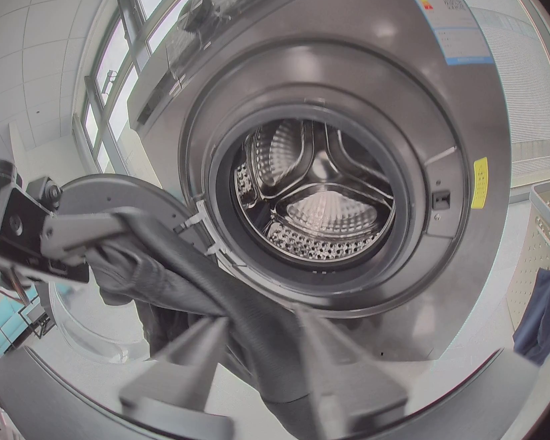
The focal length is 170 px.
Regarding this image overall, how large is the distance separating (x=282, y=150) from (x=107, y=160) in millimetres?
2944

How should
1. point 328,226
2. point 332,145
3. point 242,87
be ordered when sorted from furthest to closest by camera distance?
point 328,226 > point 332,145 > point 242,87

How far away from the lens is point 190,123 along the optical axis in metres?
0.236

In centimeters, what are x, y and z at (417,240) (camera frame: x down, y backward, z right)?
(2.7, -18.6, 18.1)

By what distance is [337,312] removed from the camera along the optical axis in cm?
31.3

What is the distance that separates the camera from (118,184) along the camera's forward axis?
0.232 metres

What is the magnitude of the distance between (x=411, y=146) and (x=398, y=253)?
13.3 cm

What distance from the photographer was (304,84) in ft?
0.511

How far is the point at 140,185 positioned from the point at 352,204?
0.531 m

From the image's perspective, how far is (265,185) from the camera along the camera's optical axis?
60.3 cm

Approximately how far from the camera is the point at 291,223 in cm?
61.5

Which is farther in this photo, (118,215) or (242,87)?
(242,87)

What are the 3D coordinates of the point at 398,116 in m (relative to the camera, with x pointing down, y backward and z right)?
(-0.100, -0.135, 0.125)

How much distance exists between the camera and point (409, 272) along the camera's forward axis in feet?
0.691

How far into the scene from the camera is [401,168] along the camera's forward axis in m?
0.156

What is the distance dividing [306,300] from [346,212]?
0.299 m

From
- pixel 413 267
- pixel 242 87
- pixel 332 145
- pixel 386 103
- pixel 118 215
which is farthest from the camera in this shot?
pixel 332 145

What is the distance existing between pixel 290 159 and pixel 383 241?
0.350 metres

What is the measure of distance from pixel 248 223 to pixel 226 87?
0.914ft

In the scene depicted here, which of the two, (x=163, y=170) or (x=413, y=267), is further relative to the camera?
(x=163, y=170)

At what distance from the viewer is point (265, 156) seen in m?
0.545

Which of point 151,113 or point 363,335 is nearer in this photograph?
point 151,113

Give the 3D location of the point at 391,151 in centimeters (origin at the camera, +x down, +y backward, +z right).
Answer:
(-6.8, -15.3, 12.0)
